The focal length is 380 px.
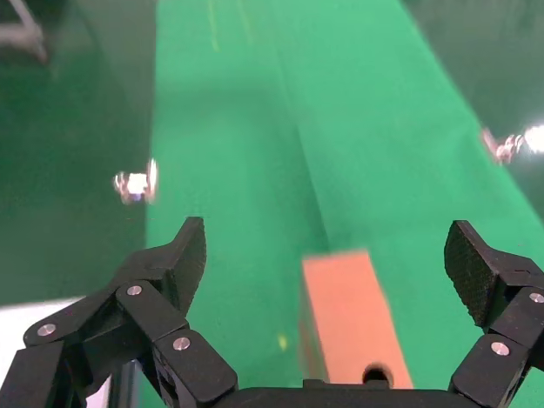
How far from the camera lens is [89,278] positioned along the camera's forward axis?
0.56m

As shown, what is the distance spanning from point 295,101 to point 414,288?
1.335 ft

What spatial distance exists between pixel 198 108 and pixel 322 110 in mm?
233

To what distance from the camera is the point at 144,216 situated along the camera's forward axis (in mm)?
607

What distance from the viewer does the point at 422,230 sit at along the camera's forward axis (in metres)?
0.52

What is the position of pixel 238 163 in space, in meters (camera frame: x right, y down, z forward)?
(-0.055, -0.068, 0.644)

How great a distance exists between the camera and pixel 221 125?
69.9cm

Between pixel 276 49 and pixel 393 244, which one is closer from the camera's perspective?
pixel 393 244

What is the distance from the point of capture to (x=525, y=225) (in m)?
0.50

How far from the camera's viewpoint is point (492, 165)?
56.5cm

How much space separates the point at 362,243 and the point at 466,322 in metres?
0.17

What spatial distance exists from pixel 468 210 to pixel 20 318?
2.104 feet

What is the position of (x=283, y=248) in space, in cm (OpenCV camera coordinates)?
(1.7, 6.3, 53.5)

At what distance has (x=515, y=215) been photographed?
507mm

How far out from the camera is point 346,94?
2.309 ft
